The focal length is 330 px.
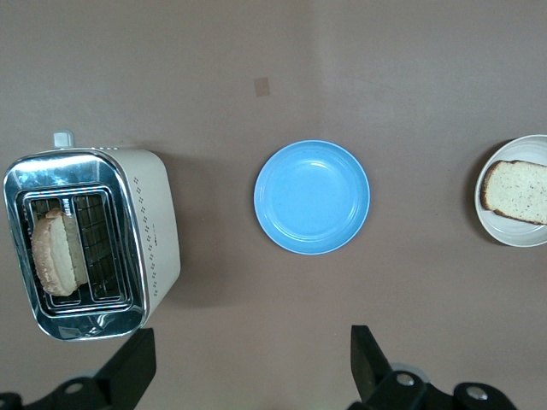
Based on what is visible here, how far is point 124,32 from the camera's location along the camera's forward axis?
0.536 metres

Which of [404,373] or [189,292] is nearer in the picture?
[404,373]

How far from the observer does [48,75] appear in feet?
1.786

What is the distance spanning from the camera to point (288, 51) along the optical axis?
547mm

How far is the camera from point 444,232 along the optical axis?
60.6cm

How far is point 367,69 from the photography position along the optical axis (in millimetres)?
554

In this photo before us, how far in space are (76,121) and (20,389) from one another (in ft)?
1.742

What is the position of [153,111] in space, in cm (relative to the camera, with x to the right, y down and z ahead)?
(-20.8, -16.5, 55.8)

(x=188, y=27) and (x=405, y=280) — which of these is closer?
(x=188, y=27)

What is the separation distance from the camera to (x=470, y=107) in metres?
0.568

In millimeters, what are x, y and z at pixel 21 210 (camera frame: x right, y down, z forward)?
(-312, 2, 401)

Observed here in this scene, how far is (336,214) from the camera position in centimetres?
58.8

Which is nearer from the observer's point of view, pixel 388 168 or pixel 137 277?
pixel 137 277

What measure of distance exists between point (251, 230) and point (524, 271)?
521 millimetres

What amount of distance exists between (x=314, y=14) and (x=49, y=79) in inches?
17.79

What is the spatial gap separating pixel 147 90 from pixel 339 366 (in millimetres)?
622

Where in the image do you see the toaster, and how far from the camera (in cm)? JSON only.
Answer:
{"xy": [154, 222], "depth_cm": 47.0}

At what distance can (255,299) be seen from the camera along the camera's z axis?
2.040 ft
